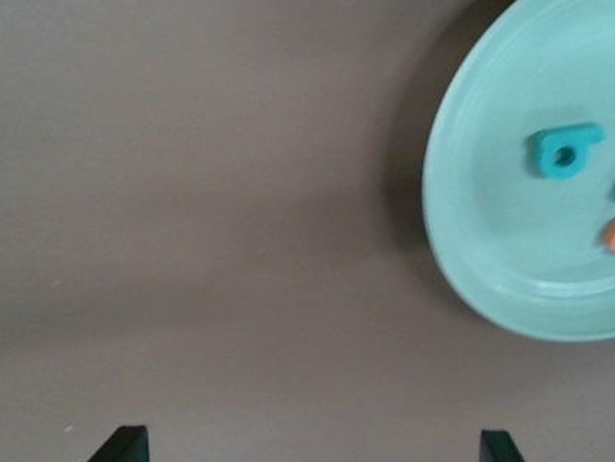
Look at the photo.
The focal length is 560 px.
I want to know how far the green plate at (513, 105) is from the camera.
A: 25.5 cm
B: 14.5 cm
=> A
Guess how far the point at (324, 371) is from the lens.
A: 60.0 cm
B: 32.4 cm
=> B
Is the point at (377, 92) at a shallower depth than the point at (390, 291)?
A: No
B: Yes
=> B
